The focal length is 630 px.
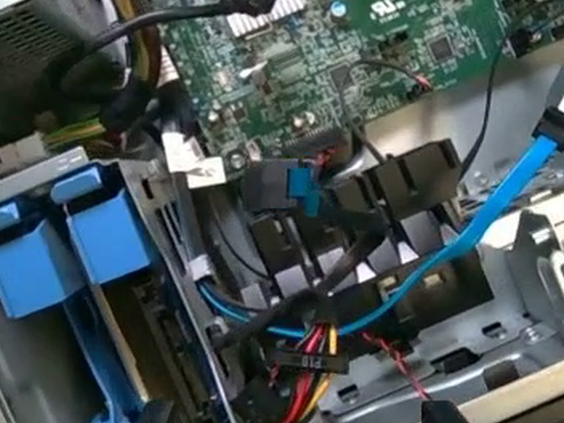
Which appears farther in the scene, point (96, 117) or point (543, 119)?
point (96, 117)

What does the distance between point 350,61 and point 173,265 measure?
0.180 m

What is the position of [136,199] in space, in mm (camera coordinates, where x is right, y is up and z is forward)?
(-52, 4, 223)

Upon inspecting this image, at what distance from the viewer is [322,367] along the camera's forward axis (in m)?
0.195

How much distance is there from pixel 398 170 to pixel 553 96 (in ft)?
0.293

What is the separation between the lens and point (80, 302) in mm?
250

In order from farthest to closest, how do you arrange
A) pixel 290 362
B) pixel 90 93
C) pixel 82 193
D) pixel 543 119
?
pixel 90 93
pixel 543 119
pixel 82 193
pixel 290 362

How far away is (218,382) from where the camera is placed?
0.762 feet

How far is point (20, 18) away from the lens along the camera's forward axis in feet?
0.710

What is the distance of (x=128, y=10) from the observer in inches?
10.79

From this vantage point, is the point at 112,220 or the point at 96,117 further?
the point at 96,117

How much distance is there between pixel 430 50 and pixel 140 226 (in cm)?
21.6

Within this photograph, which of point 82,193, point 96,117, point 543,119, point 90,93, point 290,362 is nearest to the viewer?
point 290,362

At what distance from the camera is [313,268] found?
292 millimetres

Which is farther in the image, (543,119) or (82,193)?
(543,119)

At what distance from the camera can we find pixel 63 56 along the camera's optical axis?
27.4cm

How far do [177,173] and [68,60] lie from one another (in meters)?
0.071

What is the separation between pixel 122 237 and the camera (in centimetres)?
22.2

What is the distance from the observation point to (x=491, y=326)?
0.958 feet

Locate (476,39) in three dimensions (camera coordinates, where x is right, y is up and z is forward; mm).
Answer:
(112, 100, 363)

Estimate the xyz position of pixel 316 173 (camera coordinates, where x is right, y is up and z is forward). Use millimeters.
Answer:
(19, 21, 351)

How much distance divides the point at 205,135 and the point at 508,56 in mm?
181

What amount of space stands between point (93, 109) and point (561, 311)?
249mm
